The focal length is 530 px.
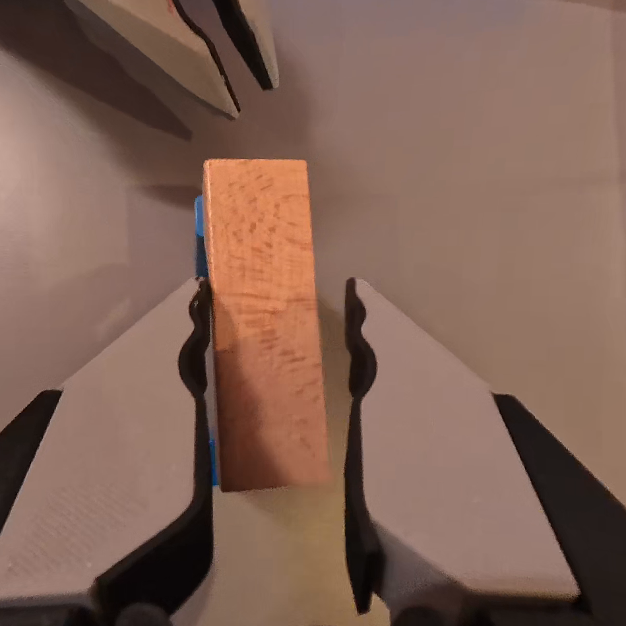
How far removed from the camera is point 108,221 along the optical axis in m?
0.23

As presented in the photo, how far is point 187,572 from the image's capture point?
0.07 m

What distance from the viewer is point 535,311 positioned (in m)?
0.27

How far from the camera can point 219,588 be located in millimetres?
212

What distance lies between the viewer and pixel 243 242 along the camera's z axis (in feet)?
0.47

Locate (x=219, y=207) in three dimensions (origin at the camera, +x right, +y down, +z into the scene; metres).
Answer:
(-0.026, -0.028, 0.145)

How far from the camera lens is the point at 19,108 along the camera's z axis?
225 millimetres

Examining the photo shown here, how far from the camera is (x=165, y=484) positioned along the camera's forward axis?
0.07 meters

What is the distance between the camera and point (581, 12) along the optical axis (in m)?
0.30

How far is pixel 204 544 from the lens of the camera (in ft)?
0.24
